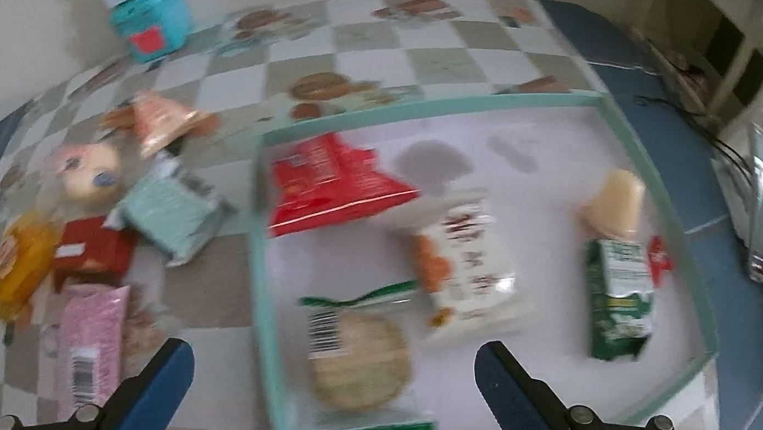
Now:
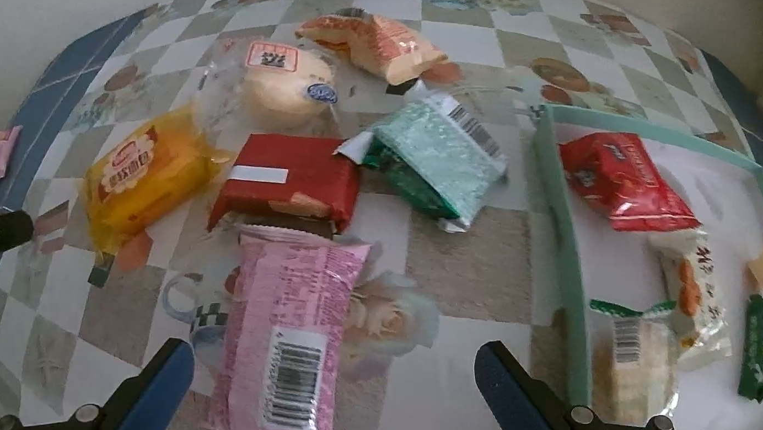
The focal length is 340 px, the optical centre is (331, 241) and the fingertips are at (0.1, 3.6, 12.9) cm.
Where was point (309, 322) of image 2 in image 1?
[86, 343]
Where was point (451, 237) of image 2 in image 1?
[191, 267]
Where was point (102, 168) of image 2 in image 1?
out of view
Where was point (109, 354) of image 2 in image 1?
[21, 390]
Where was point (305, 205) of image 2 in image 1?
[92, 267]
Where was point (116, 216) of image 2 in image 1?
[4, 295]
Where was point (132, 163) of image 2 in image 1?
[7, 255]
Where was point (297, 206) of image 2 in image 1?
[89, 268]
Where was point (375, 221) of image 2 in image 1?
[144, 266]
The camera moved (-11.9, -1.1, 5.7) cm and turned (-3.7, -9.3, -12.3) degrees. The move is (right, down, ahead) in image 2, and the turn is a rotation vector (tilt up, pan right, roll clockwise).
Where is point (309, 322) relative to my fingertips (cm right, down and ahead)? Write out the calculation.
In image 1: (86, 343)
Lens distortion: too large to triangulate
Depth by eye ≈ 12.5 cm
Right of the camera = (x - centre x) * depth / focal length = (309 - 331) * 12.5 / 340 = -0.8 cm
Down from the camera = (y - centre y) * depth / focal length = (322 - 241) * 12.5 / 340 = 3.0 cm
From the fingertips = (right, down, depth) - fingertips = (-0.8, 3.0, 12.5) - (0.1, 3.6, 12.9) = (-0.9, -0.6, -0.4) cm
Between the fingers? yes
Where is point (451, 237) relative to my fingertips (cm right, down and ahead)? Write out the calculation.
In image 1: (191, 267)
Lens distortion: too large to triangulate
Depth by eye ≈ 16.5 cm
Right of the camera ≈ 6.1 cm
Down from the camera ≈ -0.2 cm
From the fingertips = (right, down, depth) - fingertips = (6.1, -0.2, 16.5) - (0.1, 3.6, 12.9) = (6.0, -3.8, 3.6) cm
Between the fingers? no
